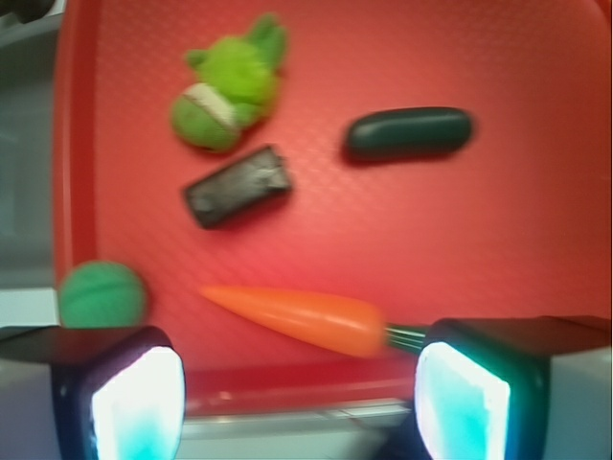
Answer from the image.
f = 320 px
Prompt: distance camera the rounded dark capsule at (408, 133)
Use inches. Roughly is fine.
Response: 7

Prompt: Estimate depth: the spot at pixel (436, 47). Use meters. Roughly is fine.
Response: 0.19

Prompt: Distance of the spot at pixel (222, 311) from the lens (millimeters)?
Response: 185

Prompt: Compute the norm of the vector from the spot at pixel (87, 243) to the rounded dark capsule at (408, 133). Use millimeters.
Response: 191

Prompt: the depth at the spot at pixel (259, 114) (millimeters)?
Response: 170

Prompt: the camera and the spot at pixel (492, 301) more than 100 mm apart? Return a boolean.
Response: True

